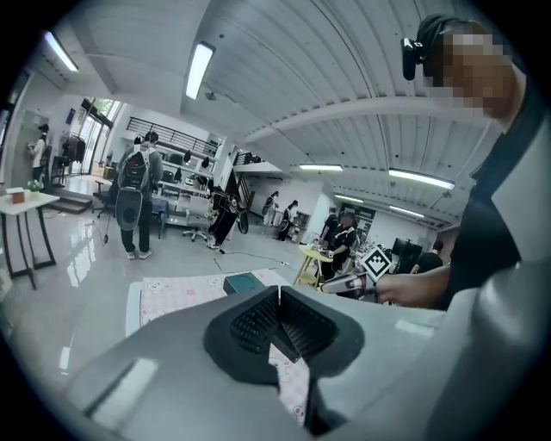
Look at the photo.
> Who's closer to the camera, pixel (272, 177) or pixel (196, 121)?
I'd say pixel (196, 121).
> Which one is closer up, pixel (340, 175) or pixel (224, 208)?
Pixel (224, 208).
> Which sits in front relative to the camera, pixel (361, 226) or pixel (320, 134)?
I'd say pixel (320, 134).
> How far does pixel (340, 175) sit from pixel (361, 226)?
roughly 7.3 feet
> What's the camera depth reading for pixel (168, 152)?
It's about 6.9 feet away.
